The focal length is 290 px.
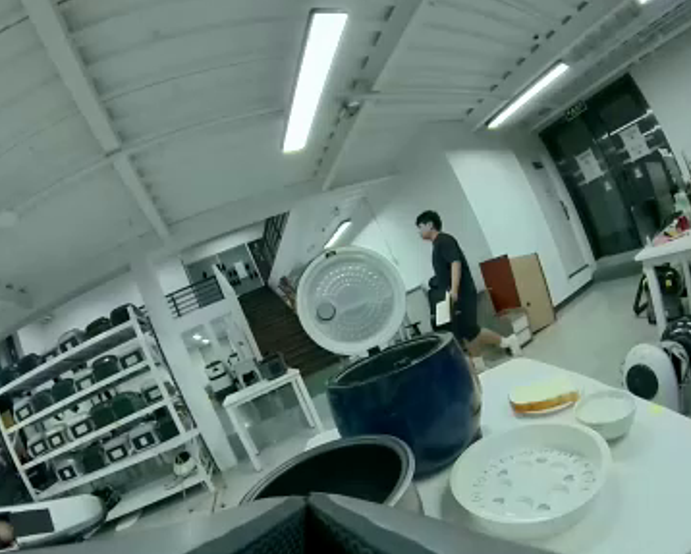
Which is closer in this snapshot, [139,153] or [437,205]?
[139,153]

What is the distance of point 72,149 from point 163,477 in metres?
3.108

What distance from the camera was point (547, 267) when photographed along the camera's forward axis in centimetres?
358.4

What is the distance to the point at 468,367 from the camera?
0.489 m

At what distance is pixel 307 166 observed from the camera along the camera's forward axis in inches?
138.09

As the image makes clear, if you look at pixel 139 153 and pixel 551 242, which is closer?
pixel 139 153

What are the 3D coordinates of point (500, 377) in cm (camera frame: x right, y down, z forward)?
(43.2, 25.4, 72.7)

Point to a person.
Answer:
(448,277)

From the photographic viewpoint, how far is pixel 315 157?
3394 mm

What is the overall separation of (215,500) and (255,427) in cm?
109.1

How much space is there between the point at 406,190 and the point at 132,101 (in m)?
3.447

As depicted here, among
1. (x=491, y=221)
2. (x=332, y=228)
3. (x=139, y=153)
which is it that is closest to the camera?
(x=139, y=153)

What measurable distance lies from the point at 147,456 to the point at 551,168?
21.067 feet

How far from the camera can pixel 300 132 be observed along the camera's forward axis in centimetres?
217.1

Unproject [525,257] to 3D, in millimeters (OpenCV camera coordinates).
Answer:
(2077, -294, 3221)

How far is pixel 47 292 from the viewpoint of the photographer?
2414 millimetres

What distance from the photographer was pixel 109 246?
271.0 centimetres

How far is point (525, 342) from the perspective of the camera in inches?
115.08
